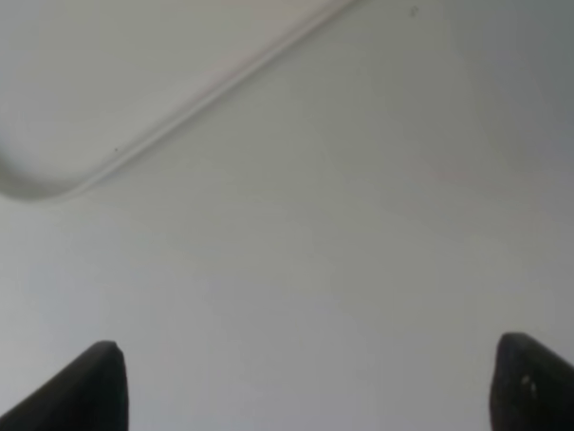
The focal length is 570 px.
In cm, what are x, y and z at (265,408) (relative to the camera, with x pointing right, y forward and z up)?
(-1.0, 25.8, -8.6)

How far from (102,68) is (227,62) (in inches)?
1.99

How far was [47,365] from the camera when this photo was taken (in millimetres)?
247

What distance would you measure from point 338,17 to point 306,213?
0.273ft

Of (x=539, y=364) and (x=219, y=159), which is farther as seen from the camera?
(x=219, y=159)

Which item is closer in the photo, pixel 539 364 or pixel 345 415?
pixel 539 364

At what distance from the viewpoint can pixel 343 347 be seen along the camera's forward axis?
0.849 ft

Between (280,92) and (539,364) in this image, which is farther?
(280,92)

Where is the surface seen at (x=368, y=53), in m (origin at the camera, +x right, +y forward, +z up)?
(0.035, 0.247, 0.069)

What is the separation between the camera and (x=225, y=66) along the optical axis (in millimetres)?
241

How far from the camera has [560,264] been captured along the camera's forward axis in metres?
0.27

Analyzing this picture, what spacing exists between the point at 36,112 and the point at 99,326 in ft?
0.30

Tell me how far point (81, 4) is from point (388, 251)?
0.16 m

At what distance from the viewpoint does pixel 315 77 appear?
0.25m

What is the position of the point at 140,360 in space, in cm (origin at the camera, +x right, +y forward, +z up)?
(-6.3, 25.1, -6.3)

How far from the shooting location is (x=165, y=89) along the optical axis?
0.24m

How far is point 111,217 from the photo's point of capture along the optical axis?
0.801ft

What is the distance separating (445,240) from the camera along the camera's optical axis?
26.0cm

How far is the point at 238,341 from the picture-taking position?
0.833 ft

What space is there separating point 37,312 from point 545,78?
240 mm

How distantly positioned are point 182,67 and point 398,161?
10.1 cm
